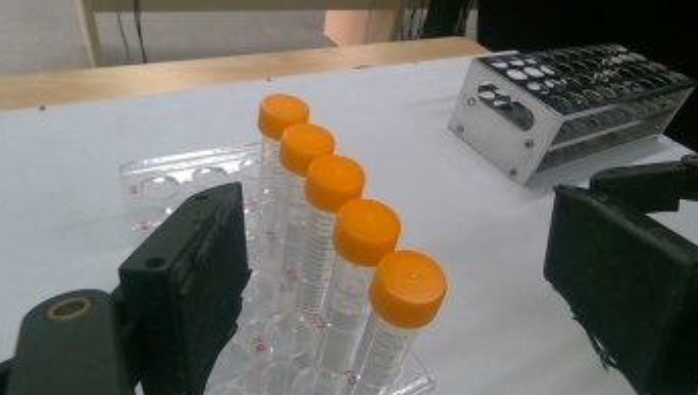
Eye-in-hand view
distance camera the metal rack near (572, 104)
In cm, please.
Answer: 36
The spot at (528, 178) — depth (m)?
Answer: 0.38
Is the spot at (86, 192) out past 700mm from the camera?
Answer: no
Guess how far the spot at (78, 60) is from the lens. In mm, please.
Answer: 1774
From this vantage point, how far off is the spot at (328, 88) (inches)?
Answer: 18
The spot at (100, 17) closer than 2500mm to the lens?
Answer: yes
